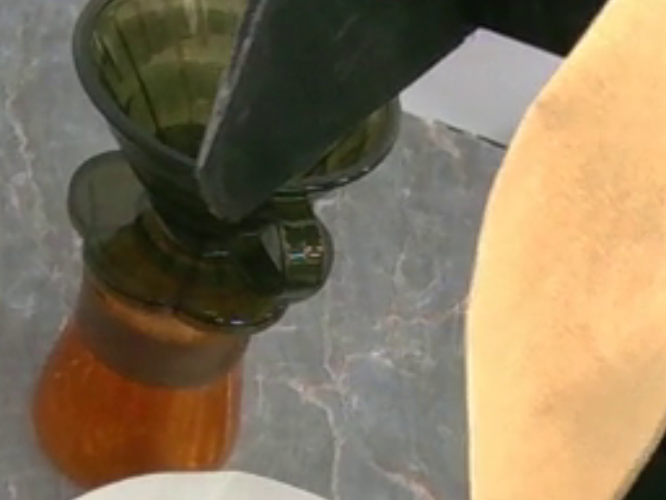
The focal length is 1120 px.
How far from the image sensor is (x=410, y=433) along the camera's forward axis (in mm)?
564

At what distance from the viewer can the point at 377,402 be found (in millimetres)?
571

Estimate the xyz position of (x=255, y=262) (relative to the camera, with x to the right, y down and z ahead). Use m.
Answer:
(-0.025, 0.005, 0.396)

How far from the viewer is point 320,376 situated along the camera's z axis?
0.573 metres

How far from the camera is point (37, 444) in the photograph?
503 mm

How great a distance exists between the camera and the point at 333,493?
527 millimetres

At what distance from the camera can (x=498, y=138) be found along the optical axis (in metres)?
0.774

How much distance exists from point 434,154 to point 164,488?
50.1 centimetres

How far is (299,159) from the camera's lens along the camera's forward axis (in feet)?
0.772

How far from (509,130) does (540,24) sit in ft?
1.780

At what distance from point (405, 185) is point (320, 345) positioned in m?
0.148

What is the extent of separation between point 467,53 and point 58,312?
0.327m

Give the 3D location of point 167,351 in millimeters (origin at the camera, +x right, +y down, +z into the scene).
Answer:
(-60, 39, 429)

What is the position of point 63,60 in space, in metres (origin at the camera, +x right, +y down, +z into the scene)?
(-0.147, -0.104, 0.675)

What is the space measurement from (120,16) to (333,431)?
0.240m

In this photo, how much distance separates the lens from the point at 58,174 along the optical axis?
0.614 meters

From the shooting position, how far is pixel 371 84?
0.242 metres
